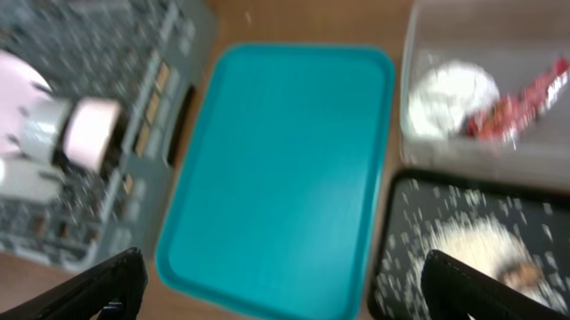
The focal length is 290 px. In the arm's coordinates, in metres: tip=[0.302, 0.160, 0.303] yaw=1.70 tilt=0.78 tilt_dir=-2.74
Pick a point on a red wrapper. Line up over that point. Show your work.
Red wrapper: pixel (495, 124)
Where the gripper would land: (343, 257)
Error right in the picture ≈ 0.198 m
Error up in the picture ≈ 0.158 m
Picture right, in the arm's axes = (cos(yaw), sin(yaw)) = (cos(1.70), sin(1.70)) = (-0.129, 0.992)
Picture up, in the arm's axes = (-sin(yaw), cos(yaw)) = (-0.992, -0.129)
Move = error right · picture right + error up · picture up = 0.198 · (-0.129, 0.992) + 0.158 · (-0.992, -0.129) = (-0.182, 0.176) m
New position = tip + move = (0.302, 0.160) + (-0.182, 0.176) = (0.120, 0.336) m
Length of the move = √((-0.182)² + 0.176²) = 0.253 m
Lined up before moving (within 0.02 m)? 0.253 ≥ 0.02, so no
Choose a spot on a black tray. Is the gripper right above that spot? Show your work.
Black tray: pixel (537, 218)
Where the gripper would land: (343, 257)
Error right in the picture ≈ 0.223 m
Error up in the picture ≈ 0.044 m
Picture right, in the arm's axes = (cos(yaw), sin(yaw)) = (cos(1.70), sin(1.70)) = (-0.129, 0.992)
Picture up, in the arm's axes = (-sin(yaw), cos(yaw)) = (-0.992, -0.129)
Move = error right · picture right + error up · picture up = 0.223 · (-0.129, 0.992) + 0.044 · (-0.992, -0.129) = (-0.072, 0.216) m
New position = tip + move = (0.302, 0.160) + (-0.072, 0.216) = (0.230, 0.376) m
Length of the move = √((-0.072)² + 0.216²) = 0.228 m
Lined up (within 0.02 m)? 0.228 ≥ 0.02, so no
